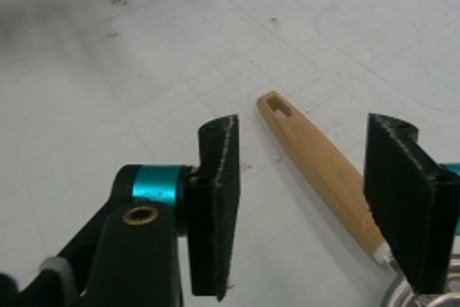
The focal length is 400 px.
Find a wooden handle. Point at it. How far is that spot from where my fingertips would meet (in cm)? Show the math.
Where the fingertips would meet: pixel (293, 156), depth ≈ 11.2 cm
Wooden handle: pixel (334, 178), depth ≈ 19.2 cm
Forward = object depth - fingertip depth = 19.2 - 11.2 = 8.0 cm
Right of the fingertips ≈ 2.6 cm
Down from the fingertips ≈ 1.5 cm
Distance = sqrt(forward^2 + right^2 + down^2) = sqrt(8.0^2 + 2.6^2 + 1.5^2) = 8.5 cm
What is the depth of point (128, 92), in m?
0.284
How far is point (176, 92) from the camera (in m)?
0.278
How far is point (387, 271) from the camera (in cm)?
17.8
